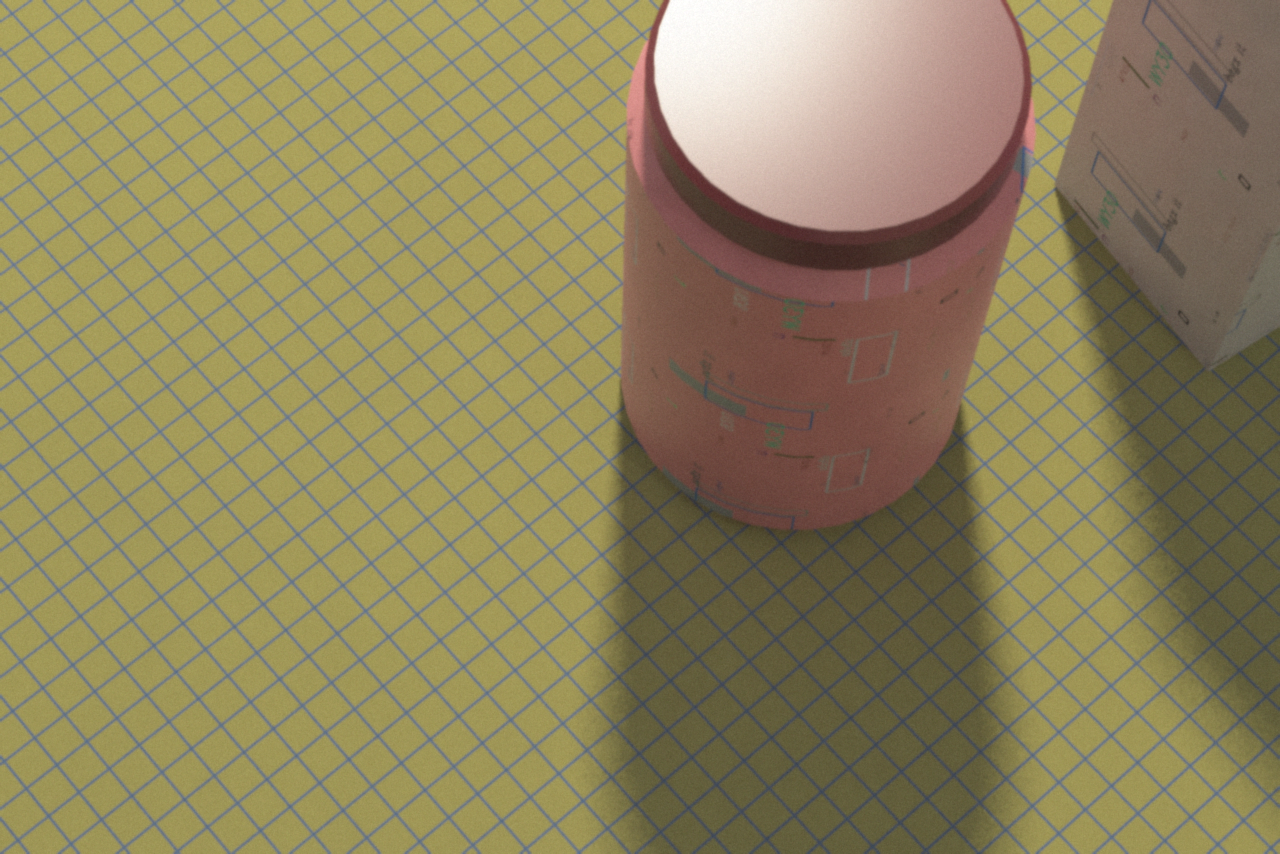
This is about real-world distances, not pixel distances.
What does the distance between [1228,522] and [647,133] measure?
200 millimetres

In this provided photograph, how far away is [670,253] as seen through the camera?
0.561 m

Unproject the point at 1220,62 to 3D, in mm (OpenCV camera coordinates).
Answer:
(128, -80, 597)

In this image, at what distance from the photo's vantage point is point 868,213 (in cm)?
53.1

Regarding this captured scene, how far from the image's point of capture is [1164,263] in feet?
2.206

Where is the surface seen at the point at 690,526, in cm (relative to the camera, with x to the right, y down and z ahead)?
(1.2, 2.4, 66.5)

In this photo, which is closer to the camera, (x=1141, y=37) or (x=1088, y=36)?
(x=1141, y=37)

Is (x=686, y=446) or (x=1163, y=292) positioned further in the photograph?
(x=1163, y=292)

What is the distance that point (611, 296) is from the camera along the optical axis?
2.263ft

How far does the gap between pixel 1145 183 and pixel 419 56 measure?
7.65 inches

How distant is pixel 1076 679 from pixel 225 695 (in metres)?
0.203

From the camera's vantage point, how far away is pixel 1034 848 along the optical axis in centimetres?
63.3

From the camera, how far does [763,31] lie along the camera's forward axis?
548 millimetres

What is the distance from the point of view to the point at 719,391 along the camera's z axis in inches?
23.57

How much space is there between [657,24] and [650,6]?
17.9 cm

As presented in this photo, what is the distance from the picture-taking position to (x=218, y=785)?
0.636 metres

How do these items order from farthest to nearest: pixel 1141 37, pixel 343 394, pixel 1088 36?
pixel 1088 36
pixel 343 394
pixel 1141 37

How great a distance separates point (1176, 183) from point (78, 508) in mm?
277

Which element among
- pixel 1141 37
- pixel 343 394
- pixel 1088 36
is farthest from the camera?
pixel 1088 36

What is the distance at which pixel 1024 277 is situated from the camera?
694mm

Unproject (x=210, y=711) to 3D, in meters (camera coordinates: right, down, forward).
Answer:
(-0.102, 0.067, 0.643)

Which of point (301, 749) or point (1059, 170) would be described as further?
point (1059, 170)
